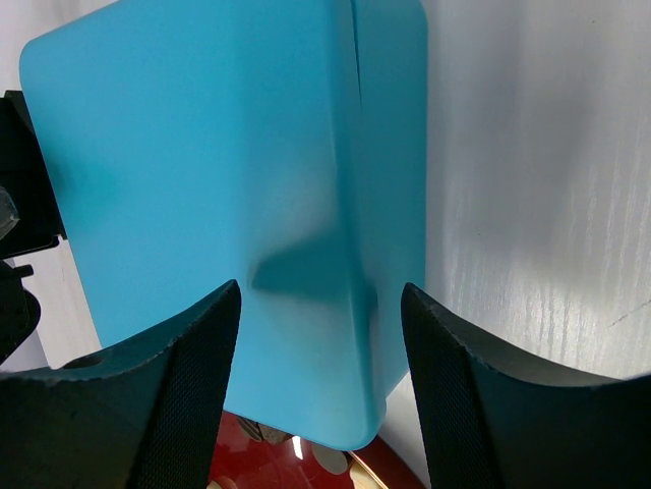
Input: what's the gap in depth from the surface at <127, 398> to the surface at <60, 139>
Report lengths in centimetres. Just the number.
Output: 12.6
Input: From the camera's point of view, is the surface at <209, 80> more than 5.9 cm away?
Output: Yes.
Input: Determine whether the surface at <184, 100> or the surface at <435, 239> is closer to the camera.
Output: surface at <184, 100>
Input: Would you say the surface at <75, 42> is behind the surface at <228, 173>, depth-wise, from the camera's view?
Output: Yes.
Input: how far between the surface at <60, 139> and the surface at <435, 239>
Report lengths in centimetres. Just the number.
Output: 18.6
